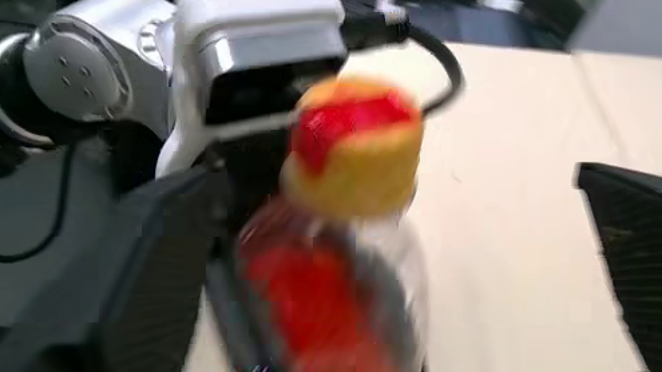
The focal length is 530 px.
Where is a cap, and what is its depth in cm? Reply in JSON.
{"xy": [352, 145], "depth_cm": 11.2}
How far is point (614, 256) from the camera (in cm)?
9.0
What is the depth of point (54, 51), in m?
0.25
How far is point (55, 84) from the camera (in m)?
0.26
